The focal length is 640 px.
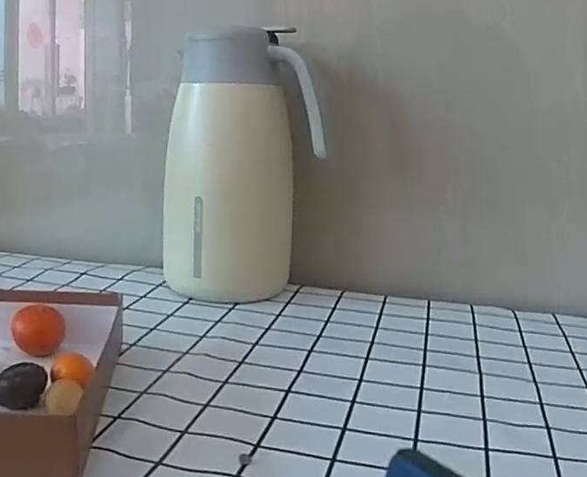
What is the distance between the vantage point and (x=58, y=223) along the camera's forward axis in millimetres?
799

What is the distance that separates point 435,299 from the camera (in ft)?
2.329

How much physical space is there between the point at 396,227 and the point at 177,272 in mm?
242

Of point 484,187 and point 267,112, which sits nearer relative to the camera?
point 267,112

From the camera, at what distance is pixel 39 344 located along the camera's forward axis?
465mm

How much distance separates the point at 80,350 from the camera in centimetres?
49.2

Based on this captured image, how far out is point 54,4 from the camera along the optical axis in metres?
0.750

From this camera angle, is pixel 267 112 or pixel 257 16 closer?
pixel 267 112

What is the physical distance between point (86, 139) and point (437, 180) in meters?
0.426

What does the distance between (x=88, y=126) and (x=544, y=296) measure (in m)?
0.576

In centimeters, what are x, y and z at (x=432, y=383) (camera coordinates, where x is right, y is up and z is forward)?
(11.1, -11.0, 48.7)

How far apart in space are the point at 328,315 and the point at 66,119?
419 millimetres

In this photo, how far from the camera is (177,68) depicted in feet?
2.400

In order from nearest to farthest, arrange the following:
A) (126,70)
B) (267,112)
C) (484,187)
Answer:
(267,112) → (484,187) → (126,70)

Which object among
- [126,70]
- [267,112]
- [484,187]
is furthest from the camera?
[126,70]

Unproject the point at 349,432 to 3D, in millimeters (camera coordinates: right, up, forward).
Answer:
(38, -124, 404)

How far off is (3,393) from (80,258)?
1.419ft

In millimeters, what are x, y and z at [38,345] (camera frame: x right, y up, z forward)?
(-196, -82, 465)

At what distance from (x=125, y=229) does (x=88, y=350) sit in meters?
0.304

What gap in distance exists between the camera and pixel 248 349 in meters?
0.532

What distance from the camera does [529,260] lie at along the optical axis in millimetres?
679

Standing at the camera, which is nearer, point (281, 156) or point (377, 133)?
point (281, 156)

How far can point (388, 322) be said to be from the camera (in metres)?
0.614
